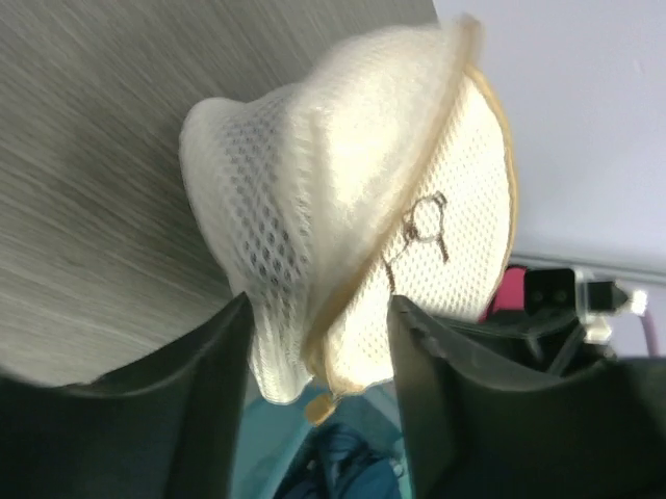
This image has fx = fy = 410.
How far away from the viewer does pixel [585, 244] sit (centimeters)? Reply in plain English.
Seen from the camera, pixel [585, 244] lies at a depth of 84.1 cm.
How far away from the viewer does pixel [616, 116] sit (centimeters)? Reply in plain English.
Seen from the camera, pixel [616, 116] lies at a depth of 54.6 cm.
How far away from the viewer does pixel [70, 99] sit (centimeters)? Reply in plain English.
Seen from the camera, pixel [70, 99] lies at a depth of 18.6 cm.
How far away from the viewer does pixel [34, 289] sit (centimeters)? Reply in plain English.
Seen from the camera, pixel [34, 289] lies at a depth of 18.3 cm.
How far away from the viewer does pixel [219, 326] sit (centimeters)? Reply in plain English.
Seen from the camera, pixel [219, 326] lies at a depth of 10.7 cm.
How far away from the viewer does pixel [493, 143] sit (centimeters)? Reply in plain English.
Seen from the camera, pixel [493, 143] lies at a depth of 22.2 cm.
